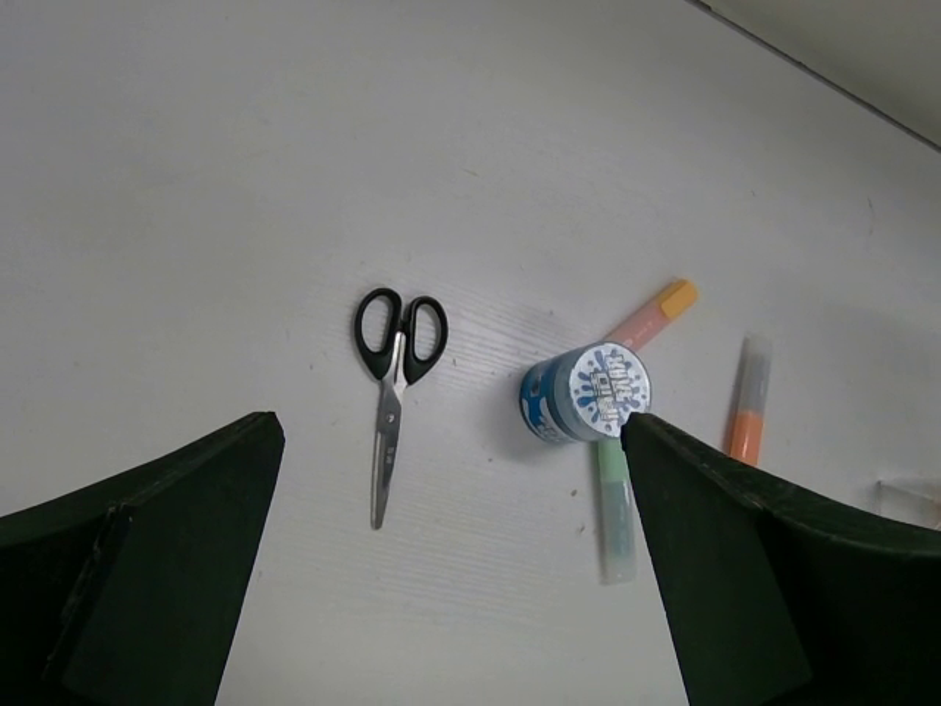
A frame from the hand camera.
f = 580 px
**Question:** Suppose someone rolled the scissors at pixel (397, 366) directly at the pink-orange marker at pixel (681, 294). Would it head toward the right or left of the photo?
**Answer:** right

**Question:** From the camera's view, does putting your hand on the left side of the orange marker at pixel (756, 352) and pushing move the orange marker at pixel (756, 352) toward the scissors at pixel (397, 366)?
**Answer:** no

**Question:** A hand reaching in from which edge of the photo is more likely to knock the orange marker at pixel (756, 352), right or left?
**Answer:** right

